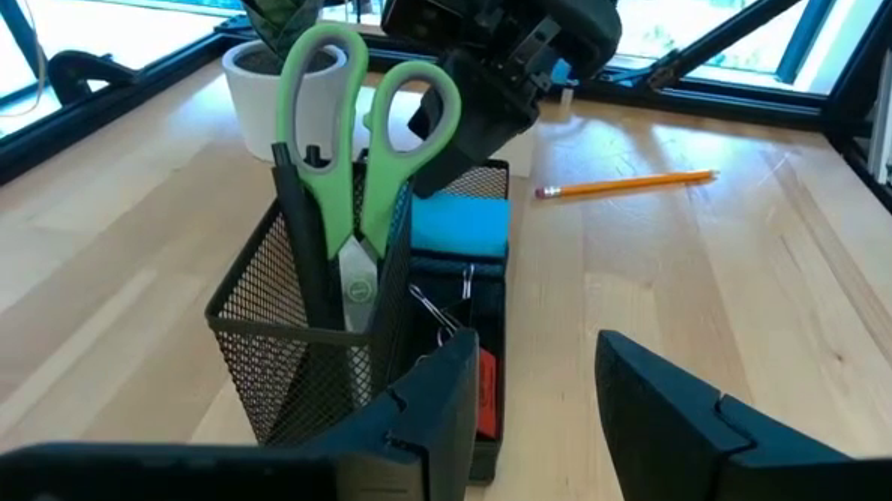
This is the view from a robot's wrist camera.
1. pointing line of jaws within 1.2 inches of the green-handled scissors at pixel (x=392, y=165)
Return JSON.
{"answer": false}
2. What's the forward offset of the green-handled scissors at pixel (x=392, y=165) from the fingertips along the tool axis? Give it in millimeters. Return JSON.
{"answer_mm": 101}
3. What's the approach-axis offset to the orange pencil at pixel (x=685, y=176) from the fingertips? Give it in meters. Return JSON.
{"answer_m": 0.362}
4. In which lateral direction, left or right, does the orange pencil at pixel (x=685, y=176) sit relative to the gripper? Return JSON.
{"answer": "right"}
